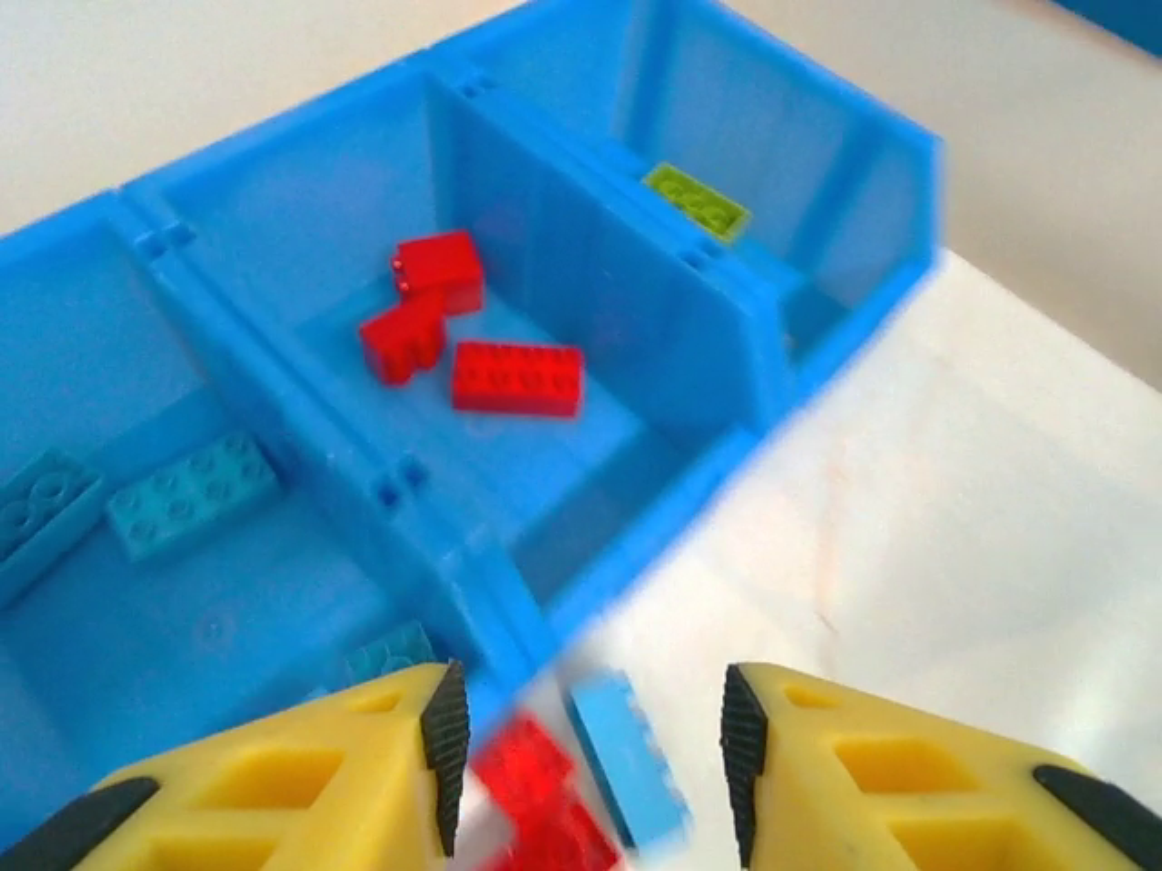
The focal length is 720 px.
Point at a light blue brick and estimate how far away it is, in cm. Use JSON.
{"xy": [215, 485], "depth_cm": 30.9}
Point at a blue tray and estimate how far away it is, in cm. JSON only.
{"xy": [187, 307], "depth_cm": 24.9}
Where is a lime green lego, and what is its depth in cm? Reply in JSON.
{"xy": [719, 216], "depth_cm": 43.2}
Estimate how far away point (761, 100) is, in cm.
39.1
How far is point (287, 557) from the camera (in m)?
0.317
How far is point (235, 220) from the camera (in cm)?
30.3
